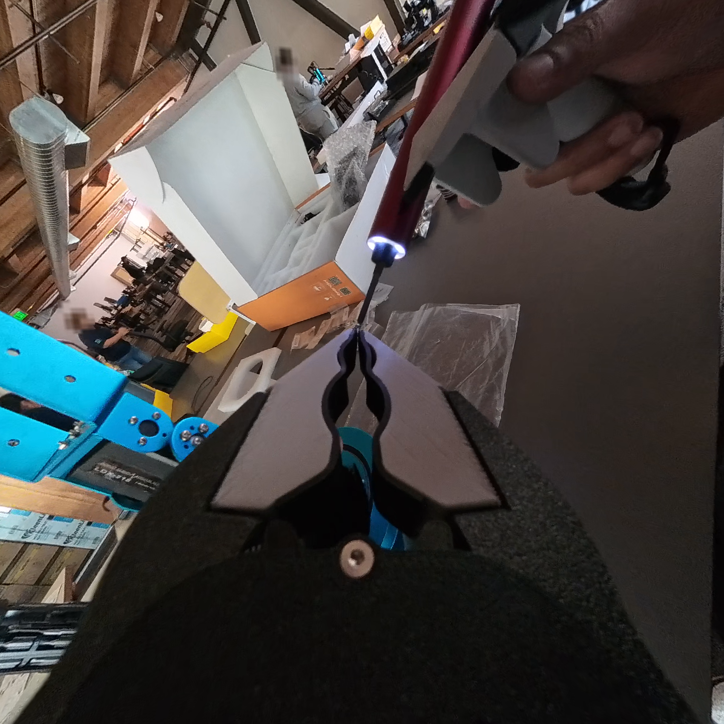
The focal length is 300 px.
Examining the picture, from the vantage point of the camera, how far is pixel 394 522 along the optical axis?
7.7 centimetres

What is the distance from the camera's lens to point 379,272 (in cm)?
14.6

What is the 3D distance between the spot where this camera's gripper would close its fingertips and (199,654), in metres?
0.126

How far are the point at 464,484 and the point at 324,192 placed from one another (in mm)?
767

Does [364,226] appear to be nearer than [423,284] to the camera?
No

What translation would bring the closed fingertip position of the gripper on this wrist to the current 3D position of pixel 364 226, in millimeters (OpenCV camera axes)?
(4, -208, 346)

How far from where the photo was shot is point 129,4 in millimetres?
4313

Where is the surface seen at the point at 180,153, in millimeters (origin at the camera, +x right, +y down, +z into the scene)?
(-276, -318, 462)

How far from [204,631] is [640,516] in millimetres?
238

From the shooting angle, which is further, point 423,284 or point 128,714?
point 423,284

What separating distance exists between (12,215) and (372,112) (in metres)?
6.109

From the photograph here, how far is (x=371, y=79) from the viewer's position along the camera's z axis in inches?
151.48

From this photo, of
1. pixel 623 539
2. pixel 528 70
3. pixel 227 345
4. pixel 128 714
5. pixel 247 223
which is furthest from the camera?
pixel 227 345

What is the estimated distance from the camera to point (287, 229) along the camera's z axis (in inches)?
28.90

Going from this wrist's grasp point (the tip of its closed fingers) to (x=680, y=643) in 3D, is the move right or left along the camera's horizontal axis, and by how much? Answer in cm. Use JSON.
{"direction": "right", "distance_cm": 15.7}

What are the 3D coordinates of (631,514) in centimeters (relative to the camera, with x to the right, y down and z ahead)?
(16.2, 9.2, 18.3)

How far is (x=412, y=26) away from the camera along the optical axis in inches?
130.14

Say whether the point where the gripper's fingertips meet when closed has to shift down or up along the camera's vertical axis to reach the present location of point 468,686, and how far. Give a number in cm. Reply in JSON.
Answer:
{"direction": "down", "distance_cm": 5.6}

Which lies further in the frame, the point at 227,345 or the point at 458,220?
the point at 227,345

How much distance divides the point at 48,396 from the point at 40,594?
4.804 metres

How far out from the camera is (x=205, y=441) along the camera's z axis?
0.078 meters

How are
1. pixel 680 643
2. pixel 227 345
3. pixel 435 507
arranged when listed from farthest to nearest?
1. pixel 227 345
2. pixel 680 643
3. pixel 435 507

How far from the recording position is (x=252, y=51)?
1.599 ft

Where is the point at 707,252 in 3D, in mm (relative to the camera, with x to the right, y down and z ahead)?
(262, -83, 230)

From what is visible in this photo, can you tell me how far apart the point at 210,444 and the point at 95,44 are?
6.677 m

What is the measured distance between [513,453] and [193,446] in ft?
0.441

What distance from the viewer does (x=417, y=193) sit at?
0.437 ft
